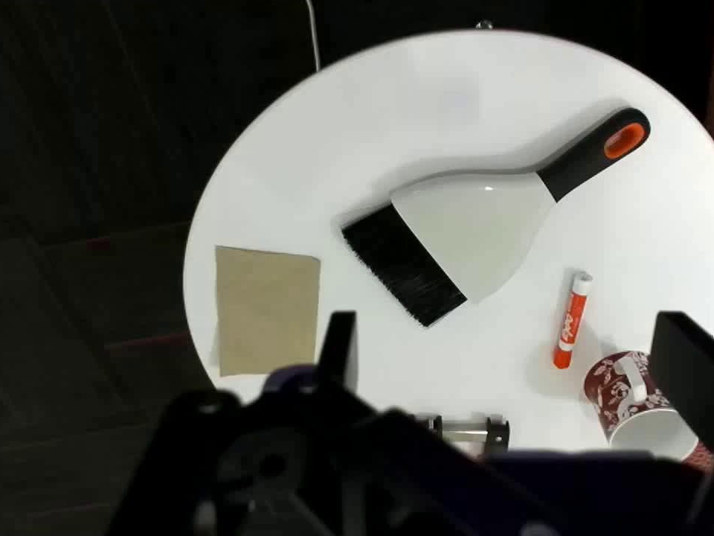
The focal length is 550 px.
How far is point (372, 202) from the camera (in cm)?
52.6
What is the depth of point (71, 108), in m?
1.175
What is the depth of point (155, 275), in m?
1.392
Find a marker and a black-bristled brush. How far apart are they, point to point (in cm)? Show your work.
Marker: pixel (582, 284), depth ≈ 56.1 cm
Black-bristled brush: pixel (443, 243), depth ≈ 51.7 cm
Difference in the image plane ≈ 15.2 cm
Depth difference = 56.1 − 51.7 = 4.4 cm
Distance = √(difference in the image plane² + depth difference²) = √(15.2² + 4.4²) = 15.8 cm
